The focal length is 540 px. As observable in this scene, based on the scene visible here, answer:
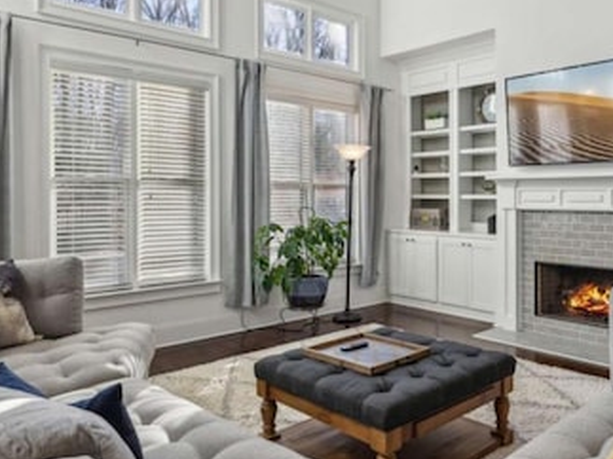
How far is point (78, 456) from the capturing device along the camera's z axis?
1.01 metres

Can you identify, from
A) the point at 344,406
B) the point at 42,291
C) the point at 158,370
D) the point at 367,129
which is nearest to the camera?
the point at 344,406

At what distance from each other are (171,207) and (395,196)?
8.26 feet

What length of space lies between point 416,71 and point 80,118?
11.3ft

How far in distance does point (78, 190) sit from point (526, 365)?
3.56m

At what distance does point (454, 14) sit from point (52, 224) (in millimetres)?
3955

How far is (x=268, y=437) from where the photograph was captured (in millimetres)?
2837

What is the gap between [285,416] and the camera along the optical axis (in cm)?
317

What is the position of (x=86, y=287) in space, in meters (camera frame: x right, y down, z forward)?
(-1.59, 0.42, 4.49)

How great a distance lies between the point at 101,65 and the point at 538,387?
390 cm

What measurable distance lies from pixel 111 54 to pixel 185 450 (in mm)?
3479

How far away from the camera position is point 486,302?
16.9 feet

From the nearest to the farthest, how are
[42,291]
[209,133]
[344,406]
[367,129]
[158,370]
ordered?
[344,406], [42,291], [158,370], [209,133], [367,129]

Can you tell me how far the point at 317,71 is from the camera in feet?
18.0

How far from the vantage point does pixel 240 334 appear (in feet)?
16.5

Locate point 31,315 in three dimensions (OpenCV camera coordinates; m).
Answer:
(-1.42, 0.45, 3.25)

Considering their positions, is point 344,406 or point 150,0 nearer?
point 344,406

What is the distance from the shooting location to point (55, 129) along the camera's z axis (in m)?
4.31

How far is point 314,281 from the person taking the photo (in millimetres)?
5045

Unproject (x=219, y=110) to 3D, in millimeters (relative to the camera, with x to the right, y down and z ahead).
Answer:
(-722, -1055, 4956)

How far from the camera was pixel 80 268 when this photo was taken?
3.44 m

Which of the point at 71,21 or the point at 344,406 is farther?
the point at 71,21
